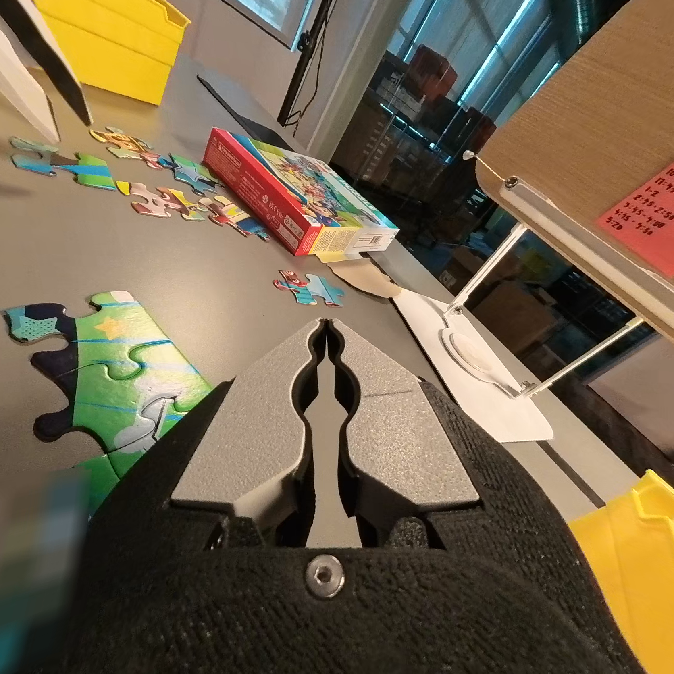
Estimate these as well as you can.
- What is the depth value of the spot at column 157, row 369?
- Approximately 17.2 centimetres.
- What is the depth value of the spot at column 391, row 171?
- Approximately 404.3 centimetres.
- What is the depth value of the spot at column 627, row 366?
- Approximately 313.6 centimetres.
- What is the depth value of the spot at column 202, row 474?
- Approximately 6.8 centimetres.
